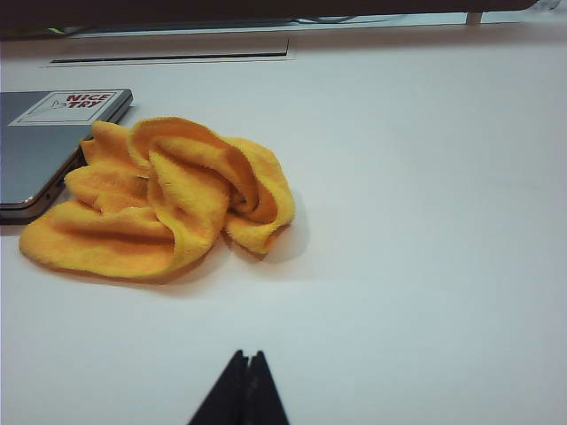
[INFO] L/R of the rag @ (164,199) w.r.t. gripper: Left.
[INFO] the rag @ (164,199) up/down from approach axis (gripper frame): Down: 6 centimetres.
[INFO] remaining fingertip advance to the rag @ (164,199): 19 centimetres.
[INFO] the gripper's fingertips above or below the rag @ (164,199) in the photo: Below.
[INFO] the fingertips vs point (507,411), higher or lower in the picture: Higher.
